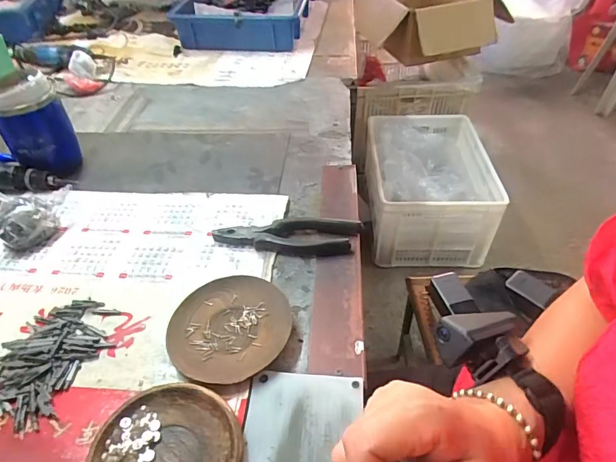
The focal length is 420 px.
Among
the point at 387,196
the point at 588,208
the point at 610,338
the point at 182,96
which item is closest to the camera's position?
the point at 610,338

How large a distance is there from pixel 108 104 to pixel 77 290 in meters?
0.463

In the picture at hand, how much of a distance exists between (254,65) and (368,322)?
72.1 centimetres

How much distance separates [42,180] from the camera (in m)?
0.588

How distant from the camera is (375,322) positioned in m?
1.176

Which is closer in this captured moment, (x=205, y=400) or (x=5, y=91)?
(x=205, y=400)

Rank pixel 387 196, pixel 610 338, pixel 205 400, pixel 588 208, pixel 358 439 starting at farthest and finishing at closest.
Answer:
pixel 588 208
pixel 387 196
pixel 205 400
pixel 610 338
pixel 358 439

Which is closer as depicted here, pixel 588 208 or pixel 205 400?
pixel 205 400

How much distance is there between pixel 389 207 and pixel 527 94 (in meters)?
1.456

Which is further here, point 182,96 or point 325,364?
point 182,96

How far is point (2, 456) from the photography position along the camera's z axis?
0.331 metres

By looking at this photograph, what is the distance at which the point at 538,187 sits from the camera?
64.21 inches

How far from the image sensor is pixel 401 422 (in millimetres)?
206

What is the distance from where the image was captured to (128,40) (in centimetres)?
104.8

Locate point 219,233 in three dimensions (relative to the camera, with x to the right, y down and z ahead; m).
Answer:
(-0.105, 0.003, 0.497)

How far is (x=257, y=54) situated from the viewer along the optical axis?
94.4cm

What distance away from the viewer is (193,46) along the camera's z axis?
0.980 meters

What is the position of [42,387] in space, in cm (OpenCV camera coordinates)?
(-23.5, 13.8, 36.8)

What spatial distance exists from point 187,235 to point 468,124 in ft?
4.088

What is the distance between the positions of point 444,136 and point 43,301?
51.53 inches

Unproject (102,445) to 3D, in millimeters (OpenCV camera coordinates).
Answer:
(-158, 165, 320)

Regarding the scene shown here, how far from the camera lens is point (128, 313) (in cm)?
43.0

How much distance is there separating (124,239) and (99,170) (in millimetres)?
171
